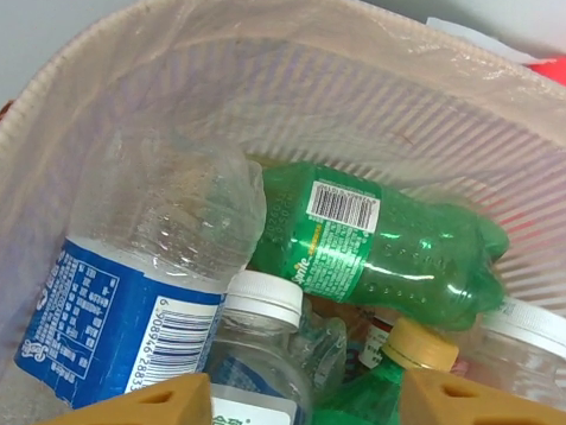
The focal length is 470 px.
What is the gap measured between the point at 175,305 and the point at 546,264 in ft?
0.577

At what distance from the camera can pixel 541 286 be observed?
22.5 cm

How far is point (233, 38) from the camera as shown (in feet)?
0.539

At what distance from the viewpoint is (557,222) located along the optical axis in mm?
206

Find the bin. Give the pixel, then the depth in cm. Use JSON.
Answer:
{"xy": [398, 48], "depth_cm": 16.4}

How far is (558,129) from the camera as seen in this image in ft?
0.561

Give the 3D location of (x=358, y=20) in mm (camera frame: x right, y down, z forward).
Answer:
(26, -66, 161)

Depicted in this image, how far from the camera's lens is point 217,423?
0.169 metres

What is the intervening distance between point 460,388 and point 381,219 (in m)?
0.131

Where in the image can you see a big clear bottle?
[126,291]

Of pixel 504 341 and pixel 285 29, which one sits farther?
pixel 504 341

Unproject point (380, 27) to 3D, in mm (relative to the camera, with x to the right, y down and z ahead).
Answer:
(34, -64, 160)

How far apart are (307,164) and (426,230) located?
0.203 feet

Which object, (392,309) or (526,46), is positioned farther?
(526,46)

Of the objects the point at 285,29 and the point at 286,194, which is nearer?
the point at 285,29

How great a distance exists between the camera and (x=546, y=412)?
69 millimetres

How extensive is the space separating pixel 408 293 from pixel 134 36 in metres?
0.149

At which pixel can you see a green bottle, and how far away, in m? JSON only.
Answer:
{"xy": [398, 248], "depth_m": 0.205}

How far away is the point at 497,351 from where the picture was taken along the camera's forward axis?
20.2 cm

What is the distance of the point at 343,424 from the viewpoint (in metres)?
0.193
